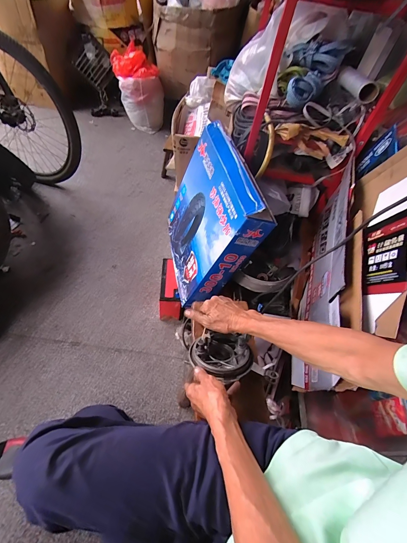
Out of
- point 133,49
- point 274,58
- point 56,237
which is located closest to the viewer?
point 274,58

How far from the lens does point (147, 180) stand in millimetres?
1594

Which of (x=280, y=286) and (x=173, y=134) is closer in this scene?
(x=280, y=286)

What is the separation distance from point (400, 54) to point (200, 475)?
3.326ft

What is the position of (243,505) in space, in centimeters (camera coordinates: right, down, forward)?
(4.1, 24.3, 27.8)

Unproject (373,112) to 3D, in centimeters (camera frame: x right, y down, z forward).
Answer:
(44.4, -41.6, 69.8)

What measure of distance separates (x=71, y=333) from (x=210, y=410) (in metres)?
0.763

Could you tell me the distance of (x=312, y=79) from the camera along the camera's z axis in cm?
79.5

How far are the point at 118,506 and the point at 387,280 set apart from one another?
55.8cm

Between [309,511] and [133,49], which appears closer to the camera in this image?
[309,511]

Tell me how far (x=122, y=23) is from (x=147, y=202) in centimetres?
137.1

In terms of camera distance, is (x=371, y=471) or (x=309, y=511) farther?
(x=371, y=471)

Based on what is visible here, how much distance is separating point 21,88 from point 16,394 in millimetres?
2219

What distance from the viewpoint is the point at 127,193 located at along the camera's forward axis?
58.66 inches

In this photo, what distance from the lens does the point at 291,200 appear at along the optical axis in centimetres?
88.9

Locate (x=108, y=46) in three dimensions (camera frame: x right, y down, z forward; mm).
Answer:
(-670, -1576, 1828)

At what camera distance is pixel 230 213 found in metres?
0.659

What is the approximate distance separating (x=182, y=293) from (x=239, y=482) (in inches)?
24.37

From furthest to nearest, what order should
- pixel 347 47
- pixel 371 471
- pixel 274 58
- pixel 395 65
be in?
pixel 347 47
pixel 395 65
pixel 274 58
pixel 371 471

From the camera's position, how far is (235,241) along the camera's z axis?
65.2cm

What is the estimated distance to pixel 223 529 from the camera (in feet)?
1.112

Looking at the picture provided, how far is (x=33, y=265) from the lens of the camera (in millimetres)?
1137

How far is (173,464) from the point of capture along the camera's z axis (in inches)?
13.46
